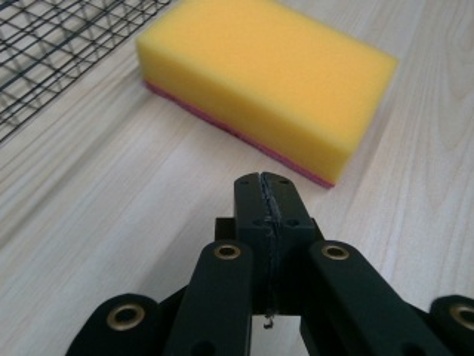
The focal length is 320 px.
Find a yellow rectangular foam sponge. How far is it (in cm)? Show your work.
Pixel: (273, 76)
Opposite edges: (158, 21), (366, 125)
Size in the image = √((366 - 158)² + (125 - 21)²) = 233 px
Physical size ≈ 10.9 cm
Distance = focal length · physical size / size in the image = 320 · 10.9 / 233 = 15.0 cm
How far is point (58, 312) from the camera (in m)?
0.114
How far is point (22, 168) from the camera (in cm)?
14.0
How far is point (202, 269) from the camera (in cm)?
6.4
